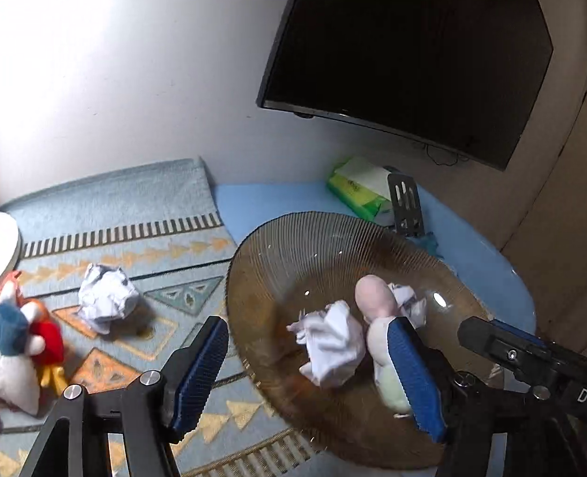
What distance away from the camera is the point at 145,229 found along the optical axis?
315mm

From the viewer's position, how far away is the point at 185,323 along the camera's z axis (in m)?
0.238

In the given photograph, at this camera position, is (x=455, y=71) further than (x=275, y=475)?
Yes

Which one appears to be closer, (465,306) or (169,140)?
(465,306)

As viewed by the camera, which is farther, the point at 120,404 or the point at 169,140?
the point at 169,140

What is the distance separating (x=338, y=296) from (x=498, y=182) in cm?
124.5

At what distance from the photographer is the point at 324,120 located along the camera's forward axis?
0.458 metres

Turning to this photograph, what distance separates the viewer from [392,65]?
1.034ft

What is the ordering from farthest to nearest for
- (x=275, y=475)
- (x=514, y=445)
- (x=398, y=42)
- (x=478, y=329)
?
(x=398, y=42) → (x=275, y=475) → (x=478, y=329) → (x=514, y=445)

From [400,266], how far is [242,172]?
278 mm

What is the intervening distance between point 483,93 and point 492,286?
0.401 meters

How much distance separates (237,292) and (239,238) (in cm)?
15.3

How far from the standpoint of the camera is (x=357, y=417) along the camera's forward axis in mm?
196

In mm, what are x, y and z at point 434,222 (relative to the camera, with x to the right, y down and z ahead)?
(253, -31, 473)

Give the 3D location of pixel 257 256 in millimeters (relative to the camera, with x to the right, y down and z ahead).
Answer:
(-31, 15, 244)

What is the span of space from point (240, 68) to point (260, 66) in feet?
0.093

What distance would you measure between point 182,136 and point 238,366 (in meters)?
0.299

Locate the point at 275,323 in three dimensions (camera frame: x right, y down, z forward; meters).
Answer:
(-0.017, 0.076, 0.249)

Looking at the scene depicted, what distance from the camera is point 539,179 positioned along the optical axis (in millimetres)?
1451

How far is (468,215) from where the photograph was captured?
1.121 metres

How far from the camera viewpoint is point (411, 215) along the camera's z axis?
1.242ft

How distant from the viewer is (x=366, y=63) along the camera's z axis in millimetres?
298

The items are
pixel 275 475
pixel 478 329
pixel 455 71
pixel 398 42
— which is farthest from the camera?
pixel 455 71
